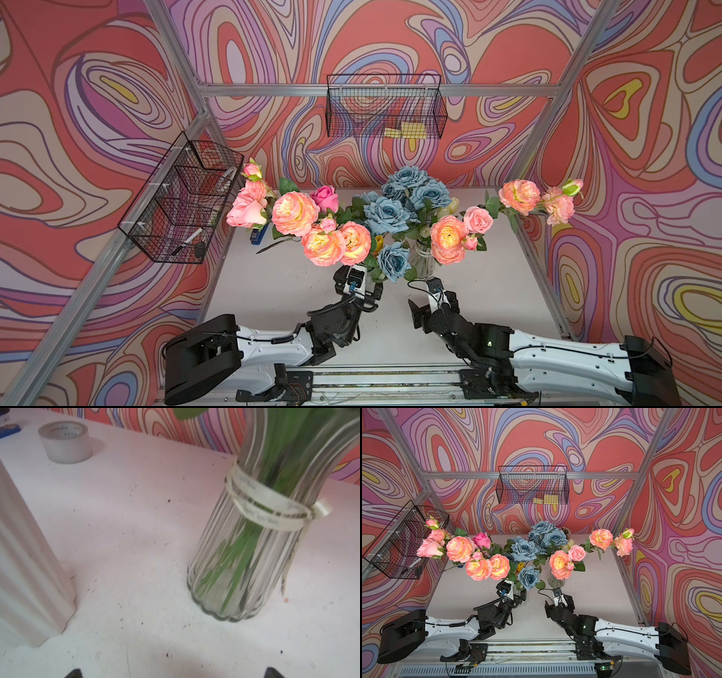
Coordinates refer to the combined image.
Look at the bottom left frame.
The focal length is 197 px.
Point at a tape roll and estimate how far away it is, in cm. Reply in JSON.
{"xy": [64, 442], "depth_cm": 40.5}
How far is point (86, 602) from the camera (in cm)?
24.6
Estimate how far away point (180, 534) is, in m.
0.33
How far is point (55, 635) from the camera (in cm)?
21.8
